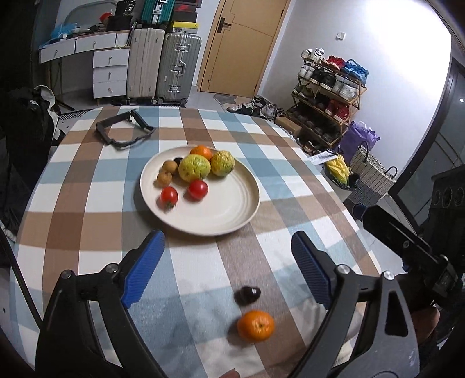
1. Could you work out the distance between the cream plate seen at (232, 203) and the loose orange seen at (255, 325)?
7.8 inches
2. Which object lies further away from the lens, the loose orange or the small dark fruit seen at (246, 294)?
the small dark fruit
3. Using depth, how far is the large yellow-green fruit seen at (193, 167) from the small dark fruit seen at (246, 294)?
7.8 inches
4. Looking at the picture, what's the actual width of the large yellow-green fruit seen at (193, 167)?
1.9 inches
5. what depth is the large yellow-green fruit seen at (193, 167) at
10.9 inches
